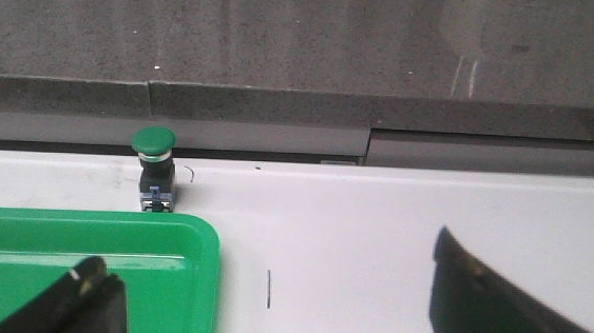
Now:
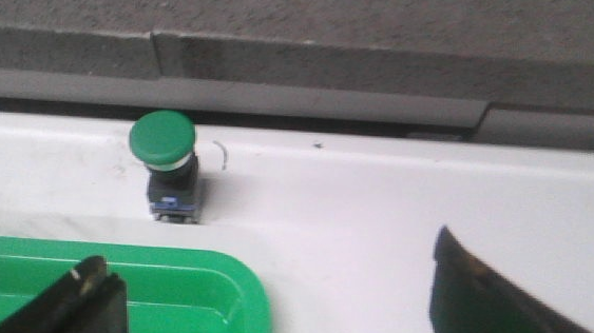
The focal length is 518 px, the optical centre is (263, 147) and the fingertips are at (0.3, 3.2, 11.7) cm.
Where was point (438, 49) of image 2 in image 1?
[328, 90]
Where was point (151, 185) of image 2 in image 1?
[142, 178]
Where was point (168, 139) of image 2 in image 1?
[156, 140]
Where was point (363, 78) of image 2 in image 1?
[283, 112]
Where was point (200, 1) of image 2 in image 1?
[180, 66]
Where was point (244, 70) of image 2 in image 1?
[207, 108]
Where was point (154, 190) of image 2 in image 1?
[144, 180]
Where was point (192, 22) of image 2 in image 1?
[175, 76]
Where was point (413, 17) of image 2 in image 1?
[315, 74]
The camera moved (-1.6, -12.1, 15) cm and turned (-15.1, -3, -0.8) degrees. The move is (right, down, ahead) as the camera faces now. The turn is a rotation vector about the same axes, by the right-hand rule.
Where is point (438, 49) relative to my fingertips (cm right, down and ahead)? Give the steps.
In image 1: (328, 90)
Lens distortion: small
Without the rotation = (328, 90) rotated by (15.1, 3, 0.8) degrees = (363, -56)
Shift in y = -56 − 49 = -105 px
Pixels from centre = -56 − 147 = -203 px
Depth = (focal length × move down − pixels from centre × move ahead) / shift = (518 × (-12.1) − (-203) × 15) / (-105) = (-6267.8 − (-3045)) / (-105) = -3222.8 / (-105) = 30.7 cm
Right of the camera = (x − centre x) × depth / focal length = (438 − 263) × 30.7 / 518 = 10.4 cm
Down from the camera = (y − centre y) × depth / focal length = (49 − 147) × 30.7 / 518 = -5.8 cm
Offset = (right, down, depth) − fingertips = (10.4, -5.8, 30.7) − (0.3, 3.2, 11.7) = (10.1, -9.0, 19.0) cm
If I closed now, would that point be between the fingertips? no
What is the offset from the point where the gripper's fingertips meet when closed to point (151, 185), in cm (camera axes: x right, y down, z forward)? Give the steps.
In image 1: (142, 178)
Lens distortion: small
Without the rotation = (142, 178) rotated by (15.1, 3, 0.8) degrees = (169, 39)
Shift in y = 39 − 185 = -146 px
Pixels from centre = 39 − 147 = -108 px
Depth = (focal length × move down − pixels from centre × move ahead) / shift = (518 × (-12.1) − (-108) × 15) / (-146) = (-6267.8 − (-1620)) / (-146) = -4647.8 / (-146) = 31.8 cm
Right of the camera = (x − centre x) × depth / focal length = (151 − 263) × 31.8 / 518 = -6.9 cm
Down from the camera = (y − centre y) × depth / focal length = (185 − 147) × 31.8 / 518 = 2.3 cm
Offset = (right, down, depth) − fingertips = (-6.9, 2.3, 31.8) − (0.3, 3.2, 11.7) = (-7.2, -0.9, 20.1) cm
If I closed now, would that point be between the fingertips? no
